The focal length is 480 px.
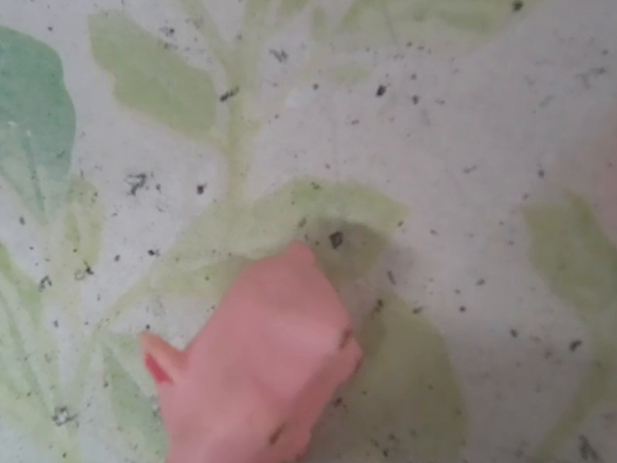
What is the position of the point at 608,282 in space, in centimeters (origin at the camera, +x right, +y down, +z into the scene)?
(6.0, 1.0, 10.1)

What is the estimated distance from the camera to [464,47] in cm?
11.2

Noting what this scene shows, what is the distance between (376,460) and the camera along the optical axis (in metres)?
0.103

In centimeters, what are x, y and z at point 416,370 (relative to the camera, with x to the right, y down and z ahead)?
(2.3, 2.8, 10.4)

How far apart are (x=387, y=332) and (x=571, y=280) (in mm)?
39

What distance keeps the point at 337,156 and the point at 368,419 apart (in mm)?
56

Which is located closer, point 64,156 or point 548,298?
point 548,298

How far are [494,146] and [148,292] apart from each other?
8.6 cm

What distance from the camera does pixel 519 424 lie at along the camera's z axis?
0.328 ft

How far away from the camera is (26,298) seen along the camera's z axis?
0.120 metres

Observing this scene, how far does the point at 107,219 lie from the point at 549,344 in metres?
0.105

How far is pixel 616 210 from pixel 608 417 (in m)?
0.039

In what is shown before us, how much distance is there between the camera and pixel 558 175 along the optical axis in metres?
0.106

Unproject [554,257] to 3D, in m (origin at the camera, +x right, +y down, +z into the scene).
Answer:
(0.051, 0.006, 0.104)

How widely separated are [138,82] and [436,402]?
0.336ft

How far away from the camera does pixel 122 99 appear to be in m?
0.124

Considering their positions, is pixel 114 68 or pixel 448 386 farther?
pixel 114 68

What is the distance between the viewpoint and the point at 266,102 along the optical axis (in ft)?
0.386

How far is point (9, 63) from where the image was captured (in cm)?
13.0

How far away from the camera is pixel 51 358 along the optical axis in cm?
11.7
